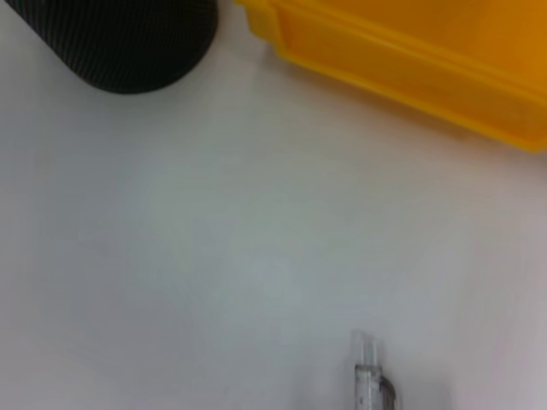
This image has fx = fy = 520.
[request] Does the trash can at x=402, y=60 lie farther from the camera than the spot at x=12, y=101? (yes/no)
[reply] No.
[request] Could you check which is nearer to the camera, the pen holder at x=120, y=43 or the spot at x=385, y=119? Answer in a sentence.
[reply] Of the pen holder at x=120, y=43 and the spot at x=385, y=119, nearest the camera position is the pen holder at x=120, y=43.
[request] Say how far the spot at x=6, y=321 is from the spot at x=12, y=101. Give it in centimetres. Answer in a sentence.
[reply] A string stretched from the spot at x=6, y=321 to the spot at x=12, y=101 would measure 10.1 centimetres.
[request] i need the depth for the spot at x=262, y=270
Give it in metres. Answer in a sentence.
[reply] The distance between the lens and the spot at x=262, y=270 is 0.222 metres.
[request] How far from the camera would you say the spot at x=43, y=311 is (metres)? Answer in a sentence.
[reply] The estimated depth of the spot at x=43, y=311 from the camera is 0.223 metres.
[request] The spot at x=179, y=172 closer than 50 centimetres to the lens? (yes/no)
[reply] Yes.
